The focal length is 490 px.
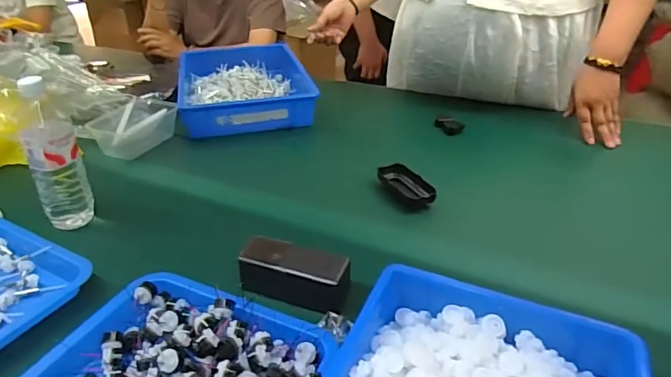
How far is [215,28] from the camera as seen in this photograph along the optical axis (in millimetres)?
1504

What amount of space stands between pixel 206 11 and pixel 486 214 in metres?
1.076

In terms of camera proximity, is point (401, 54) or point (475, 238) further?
point (401, 54)

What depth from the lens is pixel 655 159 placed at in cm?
93.6

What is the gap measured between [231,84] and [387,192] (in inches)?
20.90

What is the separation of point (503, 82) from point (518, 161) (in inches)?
8.28

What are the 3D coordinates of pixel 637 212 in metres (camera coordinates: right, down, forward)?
(0.533, 0.041, 0.906)

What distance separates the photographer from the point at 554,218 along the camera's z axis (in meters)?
0.915

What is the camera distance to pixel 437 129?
102.6 centimetres

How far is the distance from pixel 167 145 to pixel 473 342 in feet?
2.511

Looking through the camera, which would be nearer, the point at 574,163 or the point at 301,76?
the point at 574,163

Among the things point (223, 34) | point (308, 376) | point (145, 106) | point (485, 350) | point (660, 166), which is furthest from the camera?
point (223, 34)

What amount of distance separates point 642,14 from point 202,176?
2.899ft

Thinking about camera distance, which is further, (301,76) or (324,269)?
(301,76)

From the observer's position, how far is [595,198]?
0.922 meters

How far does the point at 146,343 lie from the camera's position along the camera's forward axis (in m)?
0.500

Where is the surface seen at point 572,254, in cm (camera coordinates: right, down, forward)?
(42.0, 11.8, 90.8)

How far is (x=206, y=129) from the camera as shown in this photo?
0.990m

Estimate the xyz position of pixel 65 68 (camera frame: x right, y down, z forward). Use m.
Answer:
(-0.617, -0.274, 1.058)

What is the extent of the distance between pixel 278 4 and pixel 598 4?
869 mm

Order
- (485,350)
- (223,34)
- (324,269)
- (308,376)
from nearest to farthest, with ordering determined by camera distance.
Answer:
(308,376)
(485,350)
(324,269)
(223,34)

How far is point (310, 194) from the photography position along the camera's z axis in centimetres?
99.8

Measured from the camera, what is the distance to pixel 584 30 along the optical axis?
3.382ft
